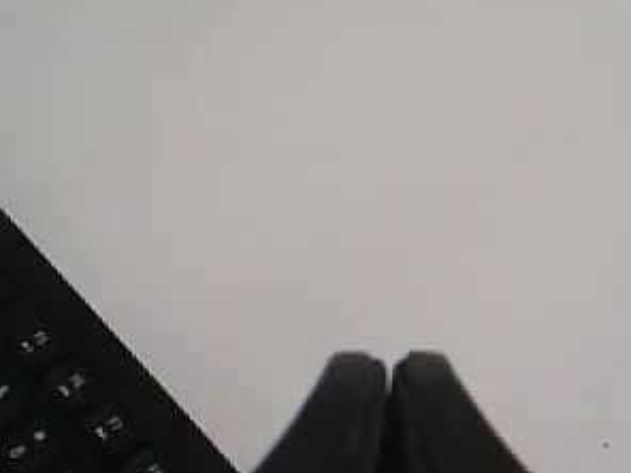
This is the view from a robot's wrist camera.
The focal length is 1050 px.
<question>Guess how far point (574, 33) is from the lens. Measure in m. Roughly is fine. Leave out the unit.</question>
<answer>0.45</answer>
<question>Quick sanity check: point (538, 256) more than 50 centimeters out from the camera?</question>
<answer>no</answer>
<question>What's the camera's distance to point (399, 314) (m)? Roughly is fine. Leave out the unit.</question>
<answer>0.36</answer>
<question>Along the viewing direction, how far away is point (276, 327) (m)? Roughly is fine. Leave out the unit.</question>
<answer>0.35</answer>
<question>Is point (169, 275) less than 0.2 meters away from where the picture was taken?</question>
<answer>no</answer>
